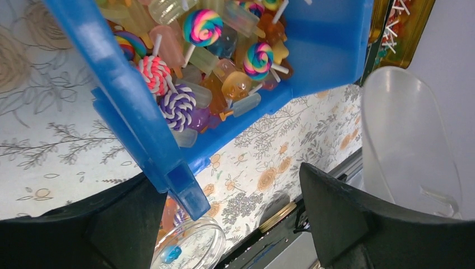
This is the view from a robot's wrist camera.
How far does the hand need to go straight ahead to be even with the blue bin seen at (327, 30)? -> 3.3 in
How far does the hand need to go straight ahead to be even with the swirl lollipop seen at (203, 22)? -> 2.2 in
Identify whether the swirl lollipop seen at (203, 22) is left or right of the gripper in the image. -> left
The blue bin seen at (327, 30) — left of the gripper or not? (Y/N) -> N
